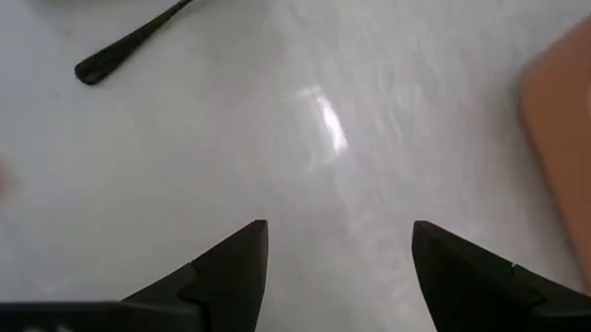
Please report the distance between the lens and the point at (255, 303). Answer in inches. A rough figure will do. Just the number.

4

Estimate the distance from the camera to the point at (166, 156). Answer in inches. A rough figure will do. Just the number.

9

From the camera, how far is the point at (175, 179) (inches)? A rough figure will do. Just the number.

9

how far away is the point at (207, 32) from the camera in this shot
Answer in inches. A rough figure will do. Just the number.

10

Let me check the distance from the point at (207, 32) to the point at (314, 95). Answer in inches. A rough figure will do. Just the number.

3

